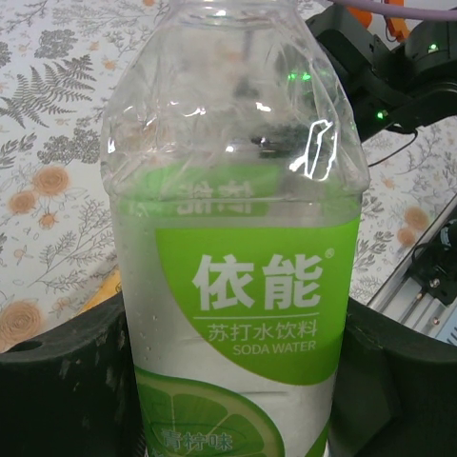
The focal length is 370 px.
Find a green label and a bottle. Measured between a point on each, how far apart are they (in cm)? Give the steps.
Green label: at (262, 290), depth ≈ 7.4 cm
Bottle: at (234, 168), depth ≈ 6.9 cm
Offset across the image ≈ 2.4 cm
Depth offset = 7.4 − 6.9 = 0.5 cm
Straight-line distance = √(offset across the image² + depth offset²) = √(2.4² + 0.5²) = 2.5 cm
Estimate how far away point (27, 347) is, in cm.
7.5
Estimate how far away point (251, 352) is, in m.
0.079
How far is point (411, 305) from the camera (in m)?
0.491
